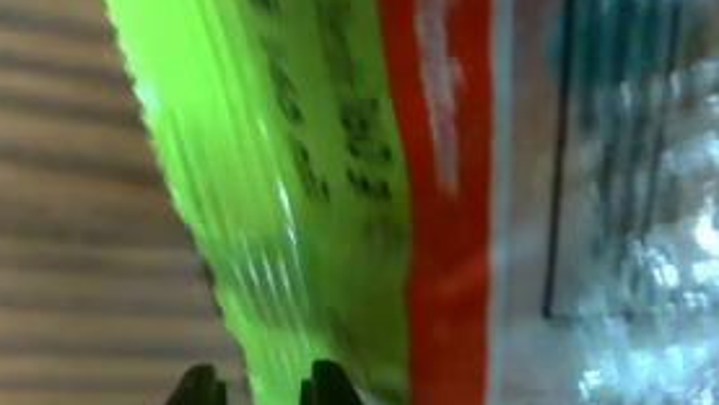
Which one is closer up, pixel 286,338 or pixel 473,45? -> Pixel 473,45
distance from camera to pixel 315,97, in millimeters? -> Roughly 79 mm
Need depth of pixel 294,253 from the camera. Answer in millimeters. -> Roughly 90 mm
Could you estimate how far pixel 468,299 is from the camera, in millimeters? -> Roughly 96 mm
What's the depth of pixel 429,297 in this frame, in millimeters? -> Roughly 95 mm
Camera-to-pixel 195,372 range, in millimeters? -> Roughly 90 mm
